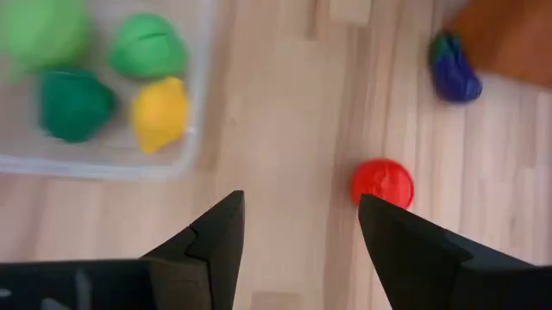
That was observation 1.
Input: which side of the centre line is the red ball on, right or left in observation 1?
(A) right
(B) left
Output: (A) right
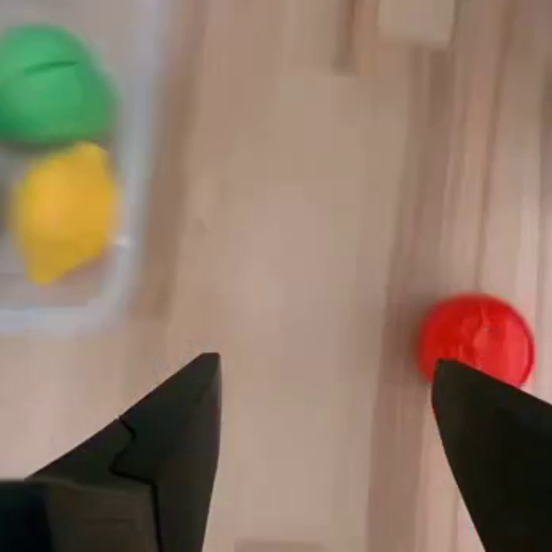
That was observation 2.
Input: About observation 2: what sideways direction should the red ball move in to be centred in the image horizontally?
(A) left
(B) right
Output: (A) left
